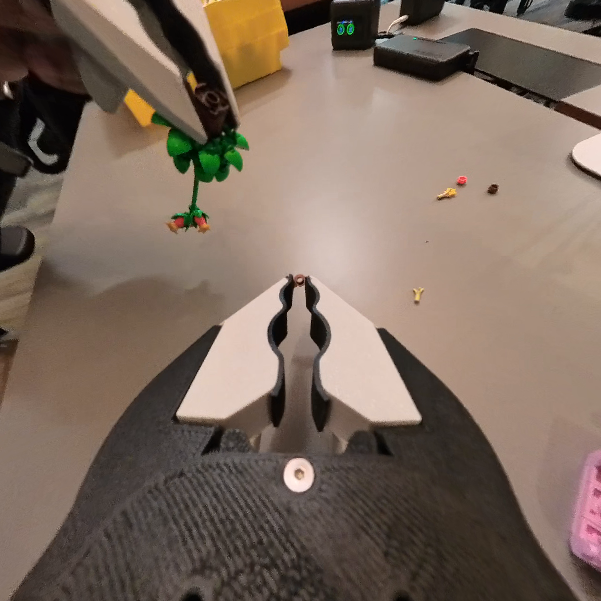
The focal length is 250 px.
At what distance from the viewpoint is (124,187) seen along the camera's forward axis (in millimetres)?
329

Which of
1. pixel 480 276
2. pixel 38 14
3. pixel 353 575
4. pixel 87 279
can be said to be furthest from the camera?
pixel 87 279

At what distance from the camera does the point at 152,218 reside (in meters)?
0.285

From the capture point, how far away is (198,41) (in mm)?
120

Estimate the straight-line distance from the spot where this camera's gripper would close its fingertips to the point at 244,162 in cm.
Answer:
24.0

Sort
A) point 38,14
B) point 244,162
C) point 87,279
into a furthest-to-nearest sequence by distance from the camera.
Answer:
point 244,162
point 87,279
point 38,14

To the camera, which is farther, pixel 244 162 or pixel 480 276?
pixel 244 162

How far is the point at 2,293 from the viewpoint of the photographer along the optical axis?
125.8 centimetres

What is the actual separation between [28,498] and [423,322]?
0.906 feet

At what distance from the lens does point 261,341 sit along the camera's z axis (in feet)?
0.287

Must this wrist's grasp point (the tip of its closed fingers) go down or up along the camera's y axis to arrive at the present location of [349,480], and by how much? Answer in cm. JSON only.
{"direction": "down", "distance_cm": 4.9}

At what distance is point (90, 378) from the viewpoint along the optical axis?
192 mm

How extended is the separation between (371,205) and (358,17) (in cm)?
41.4

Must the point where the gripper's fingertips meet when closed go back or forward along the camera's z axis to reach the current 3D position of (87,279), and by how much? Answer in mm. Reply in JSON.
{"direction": "forward", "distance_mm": 97}

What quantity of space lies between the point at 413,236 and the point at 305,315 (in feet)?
0.381

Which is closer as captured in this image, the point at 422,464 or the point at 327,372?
the point at 422,464

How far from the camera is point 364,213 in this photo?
0.240 meters

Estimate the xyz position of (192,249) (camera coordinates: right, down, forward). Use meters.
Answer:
(-0.107, -0.050, 0.250)

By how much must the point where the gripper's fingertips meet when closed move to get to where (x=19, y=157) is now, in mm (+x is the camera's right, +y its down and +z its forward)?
(-192, -83, 20)

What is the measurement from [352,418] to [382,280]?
0.490ft

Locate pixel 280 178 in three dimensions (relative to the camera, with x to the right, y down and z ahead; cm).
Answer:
(-2.3, -13.9, 28.9)

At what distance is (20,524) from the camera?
0.149m

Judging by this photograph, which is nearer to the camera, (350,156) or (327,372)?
(327,372)

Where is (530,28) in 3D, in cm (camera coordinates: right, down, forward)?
(35.5, -42.0, 38.9)

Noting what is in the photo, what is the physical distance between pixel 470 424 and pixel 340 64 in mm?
566

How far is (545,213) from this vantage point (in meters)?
0.208

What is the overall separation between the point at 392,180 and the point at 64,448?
0.347m
